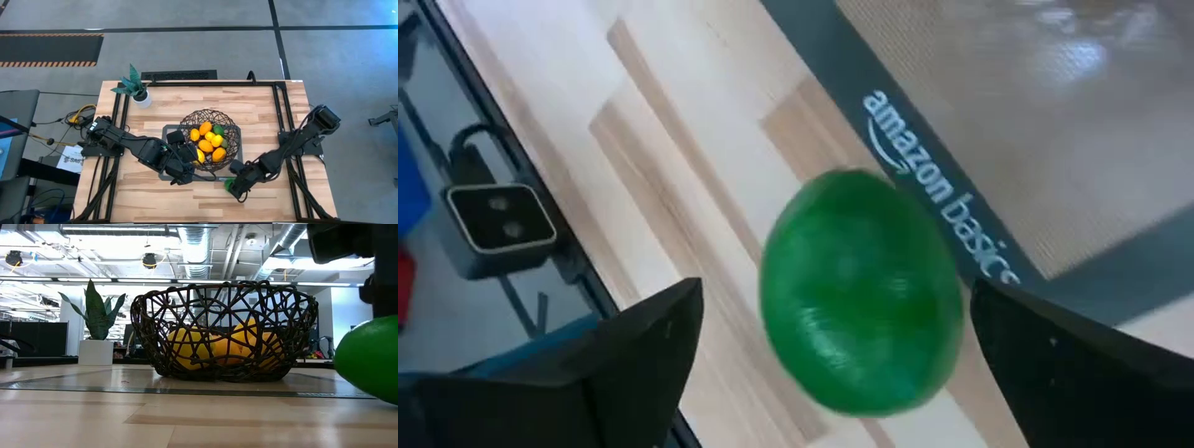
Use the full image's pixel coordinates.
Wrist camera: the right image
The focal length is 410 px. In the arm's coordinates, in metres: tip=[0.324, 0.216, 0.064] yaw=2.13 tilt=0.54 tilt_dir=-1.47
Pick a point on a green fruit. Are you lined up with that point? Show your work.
Green fruit: at (861, 293)
Spot straight below the gripper: (855, 285)
Gap right in the picture ≈ 0.001 m
Gap up in the picture ≈ -0.002 m
Picture right, in the arm's axes = (cos(yaw), sin(yaw)) = (cos(2.13), sin(2.13)) = (-0.531, 0.848)
Picture up, in the arm's axes = (-sin(yaw), cos(yaw)) = (-0.848, -0.531)
Move = gap right × picture right + gap up × picture up = 0.001 × (-0.531, 0.848) + (-0.002) × (-0.848, -0.531) = (0.001, 0.002) m
Target = tip + move = (0.324, 0.216) + (0.001, 0.002) = (0.325, 0.218) m
Length of the move = √(0.001² + 0.002²) = 0.002 m
Lined up (within 0.02 m)? 0.002 < 0.02, so yes
